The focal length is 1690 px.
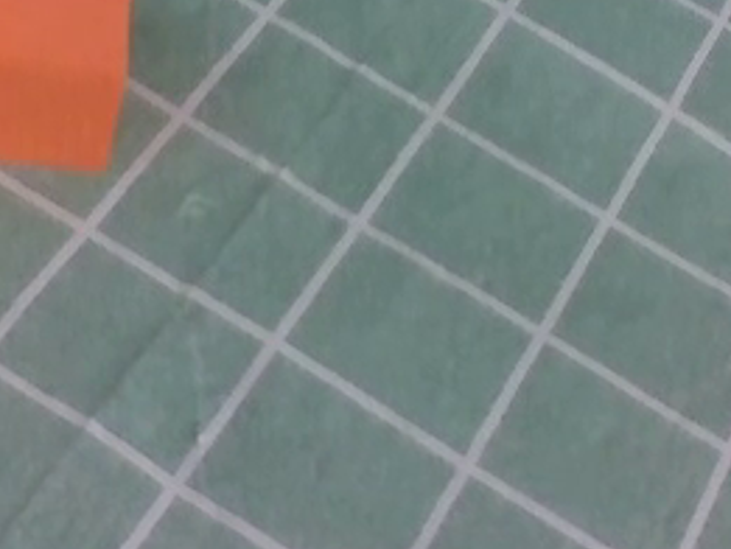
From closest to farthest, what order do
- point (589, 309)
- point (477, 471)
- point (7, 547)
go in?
1. point (7, 547)
2. point (477, 471)
3. point (589, 309)

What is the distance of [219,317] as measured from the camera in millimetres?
366

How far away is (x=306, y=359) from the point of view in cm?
36.6

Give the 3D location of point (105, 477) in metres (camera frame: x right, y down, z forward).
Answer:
(-0.052, 0.041, 0.340)

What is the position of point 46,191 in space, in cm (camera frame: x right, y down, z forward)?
(-7.0, -1.8, 37.0)

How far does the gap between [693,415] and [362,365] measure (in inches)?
3.06

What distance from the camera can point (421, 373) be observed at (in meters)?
0.372

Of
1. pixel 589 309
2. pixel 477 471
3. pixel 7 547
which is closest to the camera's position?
pixel 7 547

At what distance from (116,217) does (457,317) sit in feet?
0.262

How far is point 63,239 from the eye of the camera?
365mm

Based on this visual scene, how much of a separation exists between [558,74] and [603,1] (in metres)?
0.032

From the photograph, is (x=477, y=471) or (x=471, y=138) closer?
(x=477, y=471)

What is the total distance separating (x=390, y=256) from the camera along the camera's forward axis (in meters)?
0.387

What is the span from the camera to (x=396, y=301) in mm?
380

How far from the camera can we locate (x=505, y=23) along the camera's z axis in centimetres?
43.4

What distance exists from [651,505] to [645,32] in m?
0.137

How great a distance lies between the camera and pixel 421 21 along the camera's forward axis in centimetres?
42.7

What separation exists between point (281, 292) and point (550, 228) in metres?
0.072

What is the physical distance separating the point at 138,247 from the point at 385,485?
7.5cm

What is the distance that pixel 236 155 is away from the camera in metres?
0.389

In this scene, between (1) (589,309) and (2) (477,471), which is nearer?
(2) (477,471)

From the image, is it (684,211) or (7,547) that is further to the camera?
(684,211)

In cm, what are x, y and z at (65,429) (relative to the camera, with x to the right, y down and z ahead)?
(-6.1, 3.1, 34.2)
